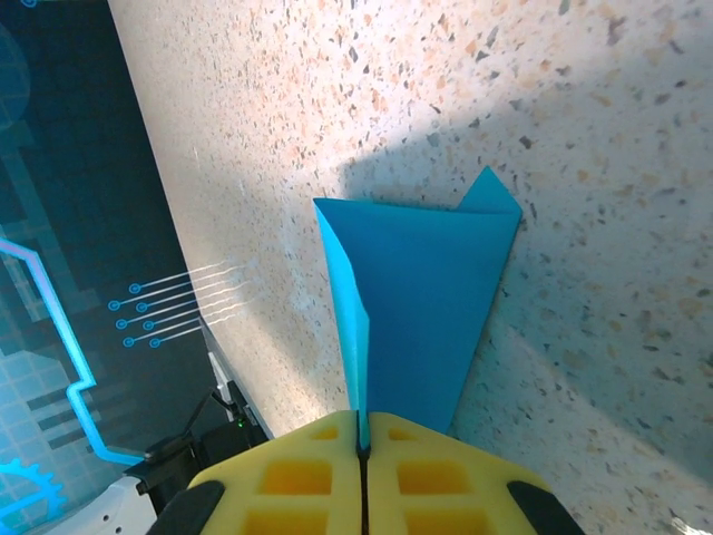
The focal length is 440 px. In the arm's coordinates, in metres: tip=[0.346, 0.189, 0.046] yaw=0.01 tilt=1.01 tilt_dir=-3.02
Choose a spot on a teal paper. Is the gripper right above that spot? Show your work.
Teal paper: pixel (418, 302)
Going straight down, the gripper lands at: (498, 361)
Gap right in the image: about -0.016 m
Gap up in the image: about 0.014 m
Image right, in the arm's axes = (cos(yaw), sin(yaw)) = (cos(0.01), sin(0.01)) = (1.000, 0.010)
Image up, in the arm's axes = (-sin(yaw), cos(yaw)) = (-0.010, 1.000)
Move = gap right * image right + gap up * image up = -0.016 * (1.000, 0.010) + 0.014 * (-0.010, 1.000) = (-0.016, 0.014) m
New position = tip + move = (0.346, 0.189) + (-0.016, 0.014) = (0.330, 0.203) m
Length of the move = sqrt((-0.016)^2 + 0.014^2) = 0.021 m
Lined up (within 0.02 m)? 0.021 >= 0.02, so no
